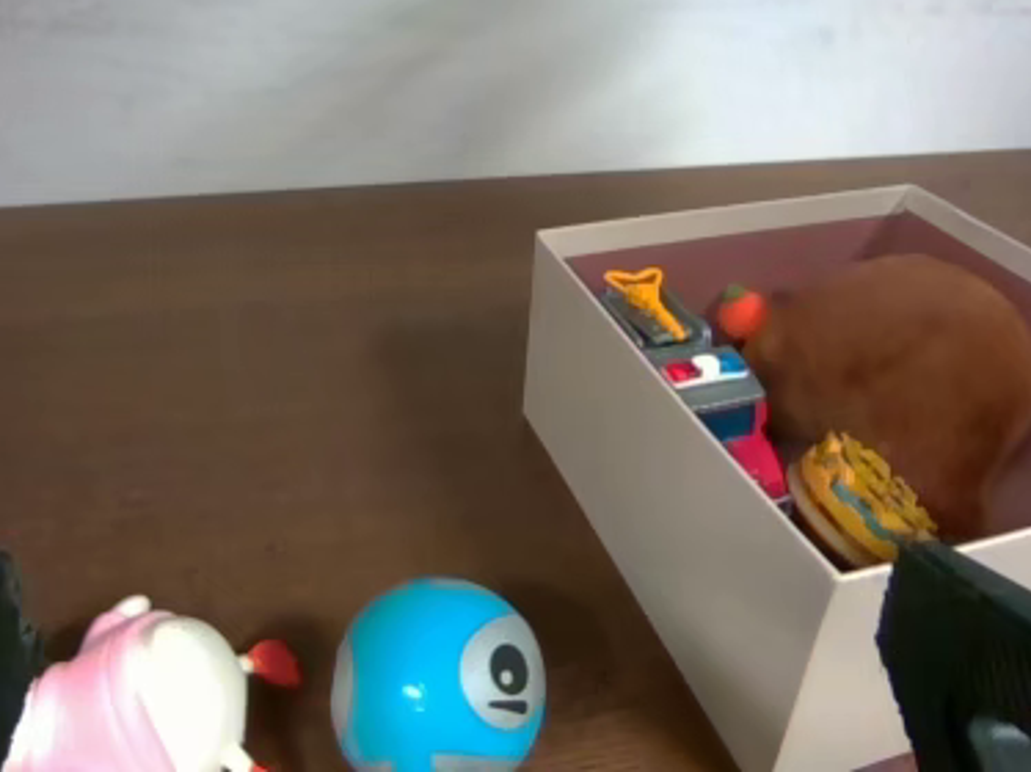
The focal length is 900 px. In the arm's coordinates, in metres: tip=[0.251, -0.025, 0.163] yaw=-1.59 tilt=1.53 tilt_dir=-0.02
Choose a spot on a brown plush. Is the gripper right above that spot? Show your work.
Brown plush: at (894, 348)
Going straight down, the gripper lands: below the picture
Error right in the picture ≈ 0.166 m
Error up in the picture ≈ 0.220 m
Picture right, in the arm's axes = (cos(yaw), sin(yaw)) = (cos(-1.59), sin(-1.59)) = (-0.019, -1.000)
Picture up, in the arm's axes = (-sin(yaw), cos(yaw)) = (1.000, -0.019)
Move = error right * picture right + error up * picture up = 0.166 * (-0.019, -1.000) + 0.220 * (1.000, -0.019) = (0.217, -0.170) m
Target = tip + move = (0.251, -0.025) + (0.217, -0.170) = (0.468, -0.195) m
Distance to move = sqrt(0.217^2 + (-0.170)^2) = 0.276 m
Lined up (within 0.02 m)? 0.276 >= 0.02, so no
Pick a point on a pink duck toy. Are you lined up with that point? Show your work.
Pink duck toy: at (136, 707)
Going straight down, the gripper lands: below the picture
Error right in the picture ≈ -0.081 m
Error up in the picture ≈ 0.079 m
Picture right, in the arm's axes = (cos(yaw), sin(yaw)) = (cos(-1.59), sin(-1.59)) = (-0.019, -1.000)
Picture up, in the arm's axes = (-sin(yaw), cos(yaw)) = (1.000, -0.019)
Move = error right * picture right + error up * picture up = -0.081 * (-0.019, -1.000) + 0.079 * (1.000, -0.019) = (0.081, 0.079) m
Target = tip + move = (0.251, -0.025) + (0.081, 0.079) = (0.332, 0.054) m
Distance to move = sqrt(0.081^2 + 0.079^2) = 0.113 m
Lined up (within 0.02 m)? 0.113 >= 0.02, so no
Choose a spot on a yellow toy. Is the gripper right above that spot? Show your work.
Yellow toy: at (864, 514)
Going straight down, the gripper lands: below the picture
Error right in the picture ≈ 0.142 m
Error up in the picture ≈ 0.167 m
Picture right, in the arm's axes = (cos(yaw), sin(yaw)) = (cos(-1.59), sin(-1.59)) = (-0.019, -1.000)
Picture up, in the arm's axes = (-sin(yaw), cos(yaw)) = (1.000, -0.019)
Move = error right * picture right + error up * picture up = 0.142 * (-0.019, -1.000) + 0.167 * (1.000, -0.019) = (0.164, -0.145) m
Target = tip + move = (0.251, -0.025) + (0.164, -0.145) = (0.415, -0.170) m
Distance to move = sqrt(0.164^2 + (-0.145)^2) = 0.219 m
Lined up (within 0.02 m)? 0.219 >= 0.02, so no
